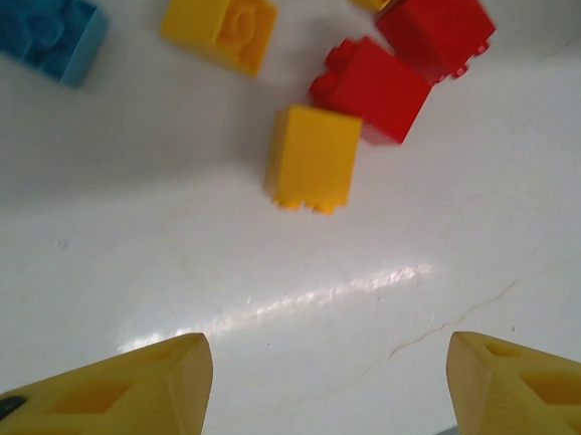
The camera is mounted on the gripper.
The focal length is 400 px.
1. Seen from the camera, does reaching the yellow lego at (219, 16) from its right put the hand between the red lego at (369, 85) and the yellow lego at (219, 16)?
yes
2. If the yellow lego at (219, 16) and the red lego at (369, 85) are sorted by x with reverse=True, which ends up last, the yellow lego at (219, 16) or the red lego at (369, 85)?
the yellow lego
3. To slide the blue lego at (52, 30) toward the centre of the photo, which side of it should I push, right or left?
left
